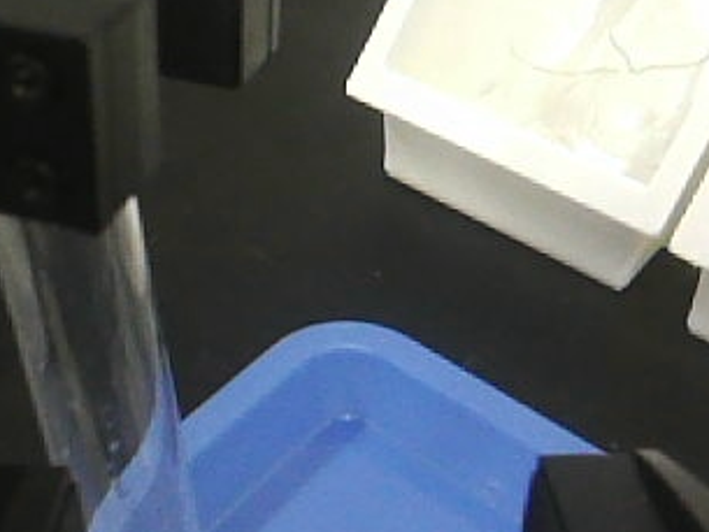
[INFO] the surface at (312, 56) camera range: 27 inches
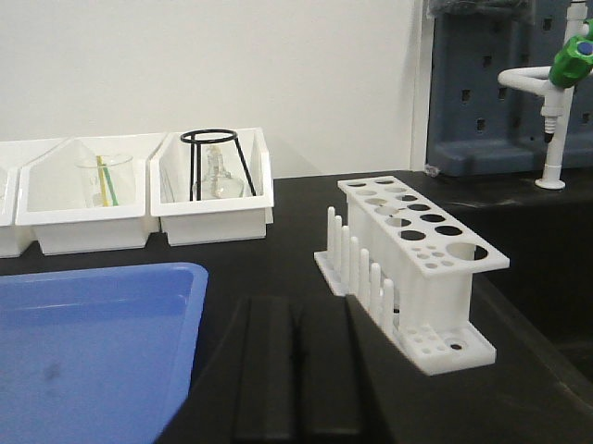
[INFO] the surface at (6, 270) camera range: 23 inches
